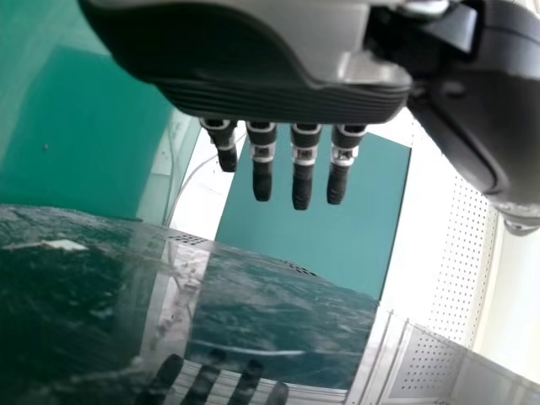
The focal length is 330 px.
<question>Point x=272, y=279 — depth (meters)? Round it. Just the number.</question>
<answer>0.23</answer>
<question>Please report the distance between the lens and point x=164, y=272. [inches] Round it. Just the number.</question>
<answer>7</answer>
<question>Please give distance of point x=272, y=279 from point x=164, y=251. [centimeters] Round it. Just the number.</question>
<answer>8</answer>
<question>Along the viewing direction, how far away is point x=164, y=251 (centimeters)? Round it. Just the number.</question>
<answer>21</answer>
